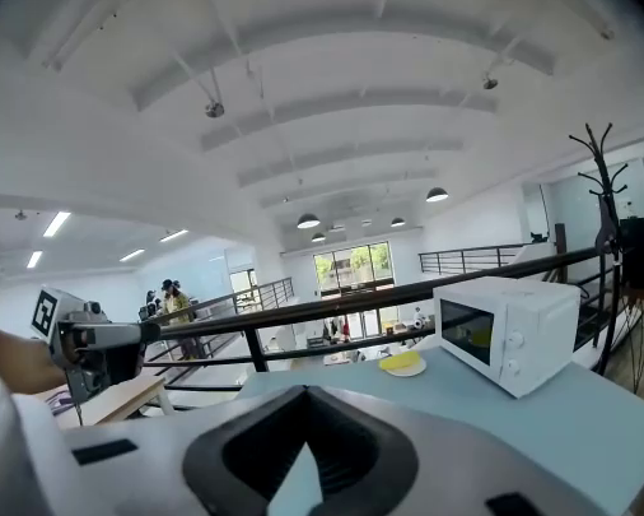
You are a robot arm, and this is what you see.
How much distance lies between the point at [222, 173] and the plate at [410, 372], point to point? No need to be exact. -> Around 15 ft.
Depth check: is the plate at [410, 372] in front of the point at [222, 173] from the camera's point of view? True or false? -> True.
What's the depth to the point at [200, 242]? No need to be exact. -> Around 17 ft.
